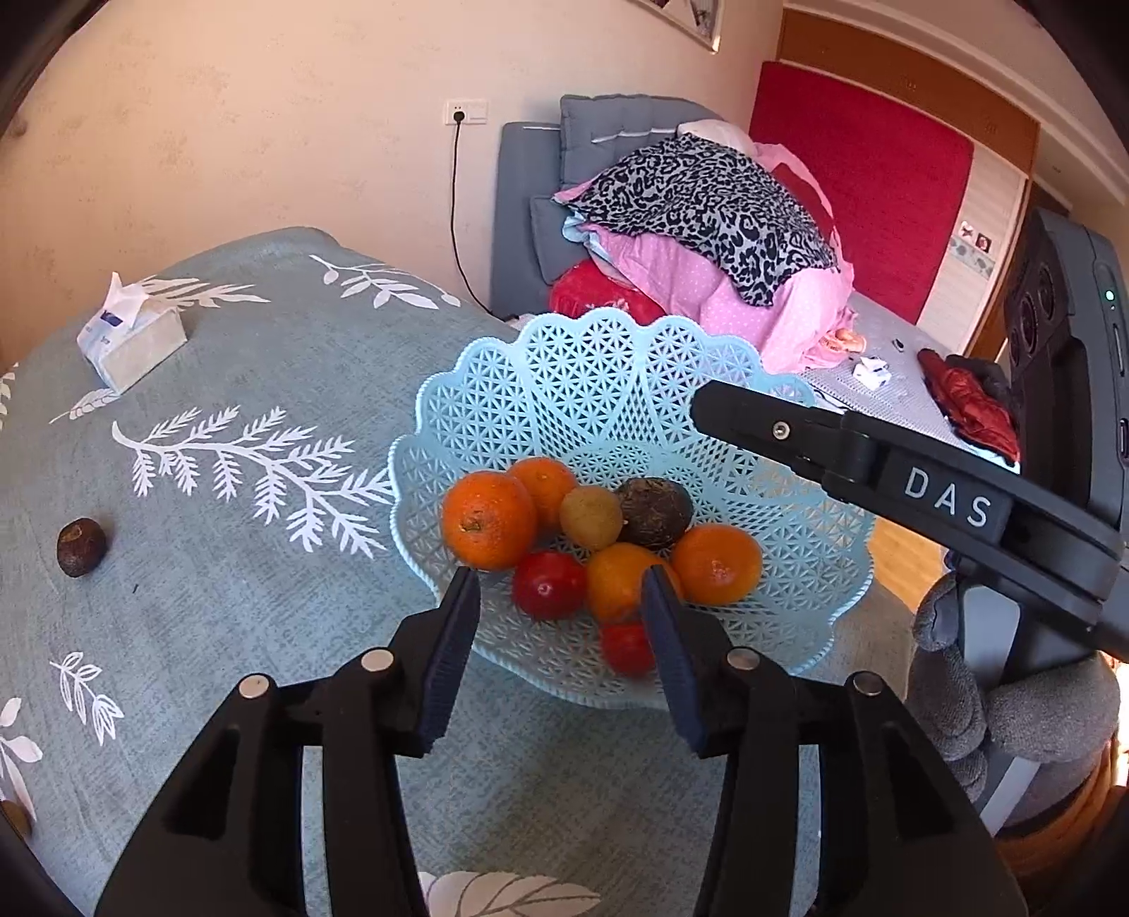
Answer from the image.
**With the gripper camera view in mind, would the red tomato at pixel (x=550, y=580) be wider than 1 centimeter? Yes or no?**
yes

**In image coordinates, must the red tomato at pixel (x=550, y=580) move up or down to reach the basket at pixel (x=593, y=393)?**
up

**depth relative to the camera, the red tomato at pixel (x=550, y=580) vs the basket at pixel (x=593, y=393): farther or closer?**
closer

